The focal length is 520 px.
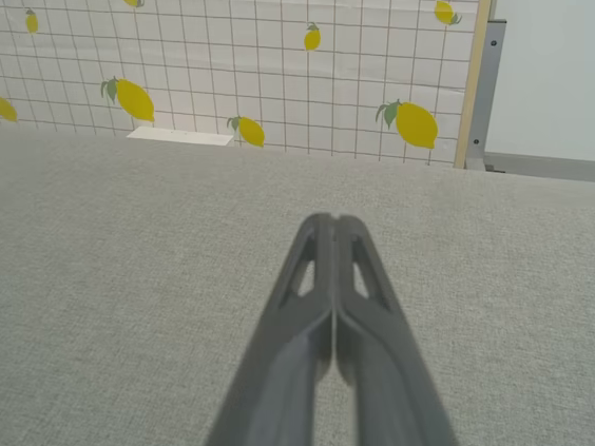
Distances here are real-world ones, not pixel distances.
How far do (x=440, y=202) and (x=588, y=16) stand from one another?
0.77 metres

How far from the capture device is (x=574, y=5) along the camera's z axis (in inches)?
36.67

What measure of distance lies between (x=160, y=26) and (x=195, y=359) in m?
0.86

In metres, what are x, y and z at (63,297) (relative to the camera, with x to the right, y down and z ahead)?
(-0.145, 0.047, 0.333)

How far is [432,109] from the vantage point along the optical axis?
95.2 centimetres

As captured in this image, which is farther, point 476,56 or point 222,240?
point 476,56

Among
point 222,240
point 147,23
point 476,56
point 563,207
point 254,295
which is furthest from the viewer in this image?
point 147,23

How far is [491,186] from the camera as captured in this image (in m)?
0.46

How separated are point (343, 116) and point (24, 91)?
0.72 meters

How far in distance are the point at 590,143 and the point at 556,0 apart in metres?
0.32

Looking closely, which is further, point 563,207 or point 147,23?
point 147,23

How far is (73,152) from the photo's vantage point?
0.52 metres

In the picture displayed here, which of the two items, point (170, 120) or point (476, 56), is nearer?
point (476, 56)

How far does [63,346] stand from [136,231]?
0.11 metres

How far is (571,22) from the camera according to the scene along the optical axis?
949mm

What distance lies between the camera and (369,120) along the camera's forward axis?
995mm

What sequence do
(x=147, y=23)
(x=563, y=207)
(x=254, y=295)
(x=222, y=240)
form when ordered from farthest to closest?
(x=147, y=23), (x=563, y=207), (x=222, y=240), (x=254, y=295)

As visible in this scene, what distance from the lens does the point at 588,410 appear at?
0.852 feet

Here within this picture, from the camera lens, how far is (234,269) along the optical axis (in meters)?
0.35

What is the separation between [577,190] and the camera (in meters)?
0.46

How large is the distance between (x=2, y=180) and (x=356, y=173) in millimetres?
314

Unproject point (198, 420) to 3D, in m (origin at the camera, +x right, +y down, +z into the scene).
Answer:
(-0.048, 0.096, 0.263)

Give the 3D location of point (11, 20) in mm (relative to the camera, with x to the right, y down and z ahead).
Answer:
(-598, -423, 1067)
